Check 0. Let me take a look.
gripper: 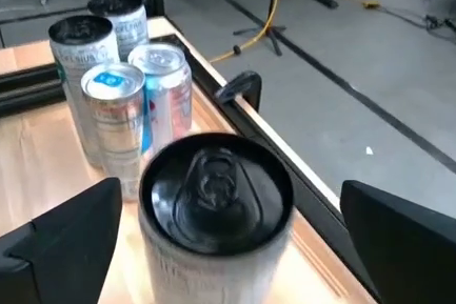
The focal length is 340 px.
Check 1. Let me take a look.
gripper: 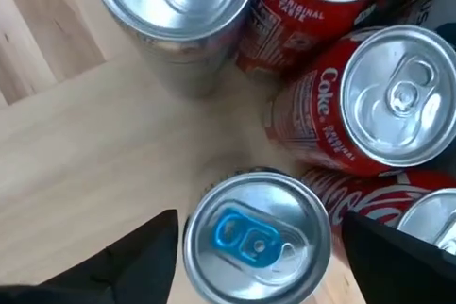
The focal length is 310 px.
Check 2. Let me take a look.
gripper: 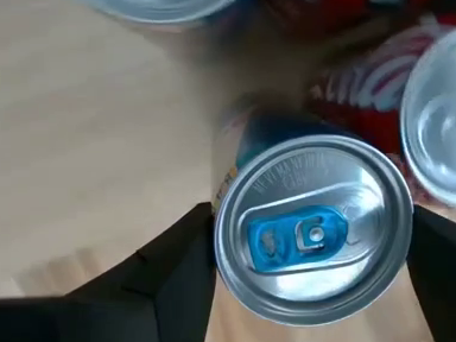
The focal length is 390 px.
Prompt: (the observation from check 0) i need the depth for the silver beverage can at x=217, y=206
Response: 0.115 metres

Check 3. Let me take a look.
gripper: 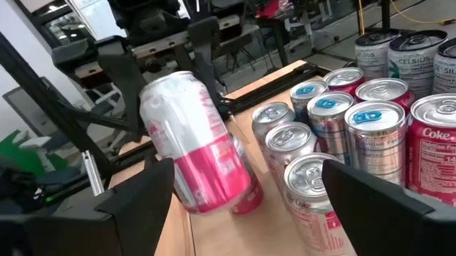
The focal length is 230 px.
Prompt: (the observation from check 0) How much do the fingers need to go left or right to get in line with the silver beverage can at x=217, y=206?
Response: Left 0.007 metres

